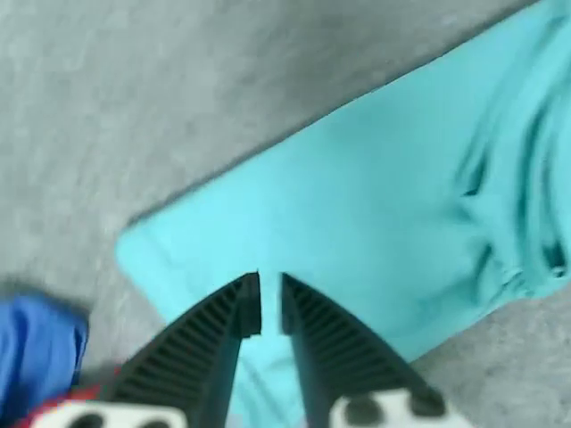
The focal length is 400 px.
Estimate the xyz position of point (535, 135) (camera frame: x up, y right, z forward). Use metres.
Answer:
(0.042, 0.133, 0.213)

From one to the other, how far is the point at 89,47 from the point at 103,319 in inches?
6.05

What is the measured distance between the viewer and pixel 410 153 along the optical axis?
21.7cm

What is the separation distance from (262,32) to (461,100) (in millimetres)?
109

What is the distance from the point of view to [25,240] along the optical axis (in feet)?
0.77

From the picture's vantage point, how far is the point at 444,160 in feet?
0.71

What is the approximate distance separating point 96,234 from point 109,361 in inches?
3.14

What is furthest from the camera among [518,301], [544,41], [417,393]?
[518,301]

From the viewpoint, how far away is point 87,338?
0.24 metres

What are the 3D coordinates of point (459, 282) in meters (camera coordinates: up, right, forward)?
(-0.038, 0.100, 0.228)

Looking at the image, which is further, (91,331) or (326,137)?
(91,331)

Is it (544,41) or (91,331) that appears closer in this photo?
(544,41)

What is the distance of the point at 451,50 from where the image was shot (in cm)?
20.8

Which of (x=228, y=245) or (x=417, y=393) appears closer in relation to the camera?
(x=417, y=393)

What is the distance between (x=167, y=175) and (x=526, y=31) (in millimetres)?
202

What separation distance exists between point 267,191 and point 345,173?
1.73 inches

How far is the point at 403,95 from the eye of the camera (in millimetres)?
212

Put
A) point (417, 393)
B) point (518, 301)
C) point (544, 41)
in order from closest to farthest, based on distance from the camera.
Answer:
point (417, 393)
point (544, 41)
point (518, 301)

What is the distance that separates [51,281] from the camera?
237 mm

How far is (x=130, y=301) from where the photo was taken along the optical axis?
238 millimetres

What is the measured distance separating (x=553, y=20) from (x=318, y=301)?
0.650 feet

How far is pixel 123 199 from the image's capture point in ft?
0.75

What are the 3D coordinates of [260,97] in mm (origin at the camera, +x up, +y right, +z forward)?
(63, -13, 216)
